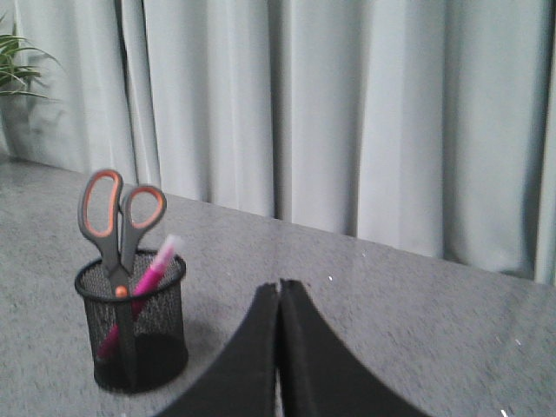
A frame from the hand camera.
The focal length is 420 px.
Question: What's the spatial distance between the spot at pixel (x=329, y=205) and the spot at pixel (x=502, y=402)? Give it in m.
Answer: 0.385 meters

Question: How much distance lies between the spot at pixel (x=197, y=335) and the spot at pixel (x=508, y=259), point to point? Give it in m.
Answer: 0.440 meters

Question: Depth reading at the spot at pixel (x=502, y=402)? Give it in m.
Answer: 0.354 meters

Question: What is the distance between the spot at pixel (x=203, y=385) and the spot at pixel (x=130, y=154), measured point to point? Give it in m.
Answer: 0.882 meters

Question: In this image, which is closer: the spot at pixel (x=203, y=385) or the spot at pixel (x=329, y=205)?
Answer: the spot at pixel (x=203, y=385)

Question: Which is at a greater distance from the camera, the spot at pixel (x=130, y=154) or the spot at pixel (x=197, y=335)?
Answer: the spot at pixel (x=130, y=154)

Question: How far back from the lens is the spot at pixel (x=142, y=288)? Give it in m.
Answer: 0.374 meters

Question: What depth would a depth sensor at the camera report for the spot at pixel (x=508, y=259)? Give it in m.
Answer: 0.600 meters

